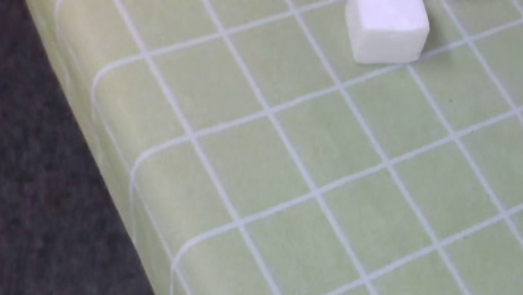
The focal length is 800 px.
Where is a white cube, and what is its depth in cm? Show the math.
Position in the image: (388, 20)
Edge pixels: (346, 20), (428, 20)
Size in the image = 428 - 346 = 82 px
Real size ≈ 4.0 cm
Distance = focal length · real size / size in the image = 800 · 4.0 / 82 = 39.0 cm
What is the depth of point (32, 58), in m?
0.945
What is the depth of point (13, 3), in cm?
96.9
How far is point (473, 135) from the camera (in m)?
0.396
